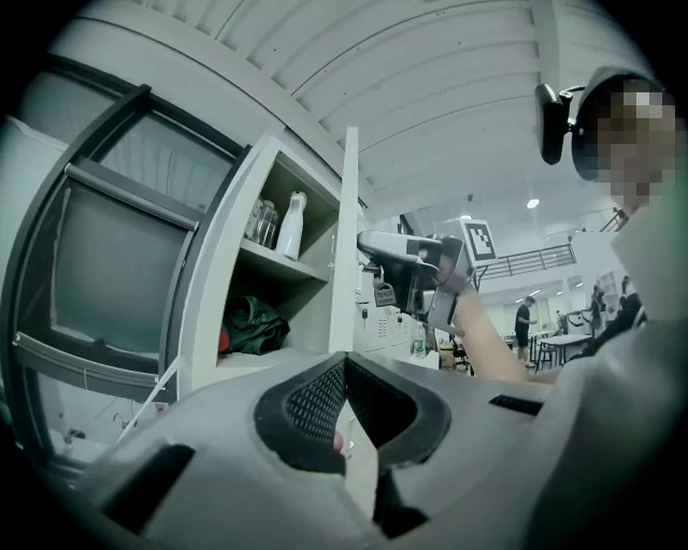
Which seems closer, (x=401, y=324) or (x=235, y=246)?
(x=235, y=246)

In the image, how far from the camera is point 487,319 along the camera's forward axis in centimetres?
19.5

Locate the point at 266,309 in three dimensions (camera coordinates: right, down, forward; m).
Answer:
(-0.181, 0.086, 0.352)

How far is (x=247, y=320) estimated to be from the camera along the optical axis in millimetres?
306

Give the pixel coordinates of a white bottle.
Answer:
[287,225]

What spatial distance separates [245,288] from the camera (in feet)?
1.706

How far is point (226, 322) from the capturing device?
305 mm

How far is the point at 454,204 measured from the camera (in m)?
3.975

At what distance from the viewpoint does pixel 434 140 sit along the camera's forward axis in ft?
3.398

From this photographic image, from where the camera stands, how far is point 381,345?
0.531 metres

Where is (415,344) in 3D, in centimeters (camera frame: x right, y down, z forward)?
(42.8, 42.8, 88.2)

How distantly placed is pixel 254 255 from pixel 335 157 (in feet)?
4.091

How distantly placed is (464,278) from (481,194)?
535.4 centimetres

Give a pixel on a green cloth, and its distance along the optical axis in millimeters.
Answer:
[254,321], 308 millimeters

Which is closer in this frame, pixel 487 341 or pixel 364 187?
pixel 487 341

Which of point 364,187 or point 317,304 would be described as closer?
point 317,304

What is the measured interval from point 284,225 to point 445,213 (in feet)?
17.710

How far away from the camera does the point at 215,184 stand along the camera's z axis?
2.762 ft

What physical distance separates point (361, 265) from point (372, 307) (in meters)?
0.142
